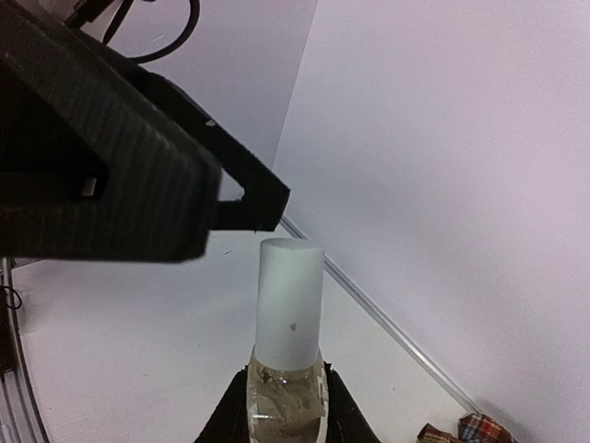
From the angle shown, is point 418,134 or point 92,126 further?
point 418,134

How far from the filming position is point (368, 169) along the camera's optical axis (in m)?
0.687

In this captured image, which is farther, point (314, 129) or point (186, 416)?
point (314, 129)

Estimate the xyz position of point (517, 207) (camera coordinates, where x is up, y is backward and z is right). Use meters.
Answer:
(0.026, -0.457, 0.402)

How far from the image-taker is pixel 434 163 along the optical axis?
56.6cm

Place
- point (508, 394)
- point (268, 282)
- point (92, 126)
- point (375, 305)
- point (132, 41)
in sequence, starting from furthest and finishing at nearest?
point (375, 305), point (508, 394), point (132, 41), point (268, 282), point (92, 126)

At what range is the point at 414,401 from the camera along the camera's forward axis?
0.551m

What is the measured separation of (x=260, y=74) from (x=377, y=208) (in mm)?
419

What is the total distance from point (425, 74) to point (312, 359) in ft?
2.002

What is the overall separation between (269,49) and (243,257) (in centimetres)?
50.4

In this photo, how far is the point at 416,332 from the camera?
0.677 meters

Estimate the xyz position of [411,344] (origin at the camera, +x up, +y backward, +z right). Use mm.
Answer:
(-288, -672, 290)

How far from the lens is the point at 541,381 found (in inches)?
17.68

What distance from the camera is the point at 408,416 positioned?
1.707 feet

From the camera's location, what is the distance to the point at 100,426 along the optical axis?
37.4 cm

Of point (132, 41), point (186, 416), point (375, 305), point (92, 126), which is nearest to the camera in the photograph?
point (92, 126)

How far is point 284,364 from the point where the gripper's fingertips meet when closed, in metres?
0.028

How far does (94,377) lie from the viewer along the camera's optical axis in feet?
1.420

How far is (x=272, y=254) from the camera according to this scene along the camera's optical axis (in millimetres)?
72

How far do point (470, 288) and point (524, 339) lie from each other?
160 millimetres

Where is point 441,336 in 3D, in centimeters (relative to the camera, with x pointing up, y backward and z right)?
(-25.7, -62.8, 34.4)

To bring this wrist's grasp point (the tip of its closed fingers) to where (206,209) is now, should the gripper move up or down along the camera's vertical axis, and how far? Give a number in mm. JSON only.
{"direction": "up", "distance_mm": 53}

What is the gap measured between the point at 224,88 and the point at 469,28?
1.731 feet

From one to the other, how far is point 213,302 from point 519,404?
0.719m

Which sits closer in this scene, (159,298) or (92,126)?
(92,126)

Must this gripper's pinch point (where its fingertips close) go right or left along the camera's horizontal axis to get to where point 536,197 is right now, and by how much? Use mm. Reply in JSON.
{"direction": "right", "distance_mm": 421}

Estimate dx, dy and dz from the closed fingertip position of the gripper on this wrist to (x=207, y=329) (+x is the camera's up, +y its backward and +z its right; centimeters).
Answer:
(-15.8, -48.8, -15.8)
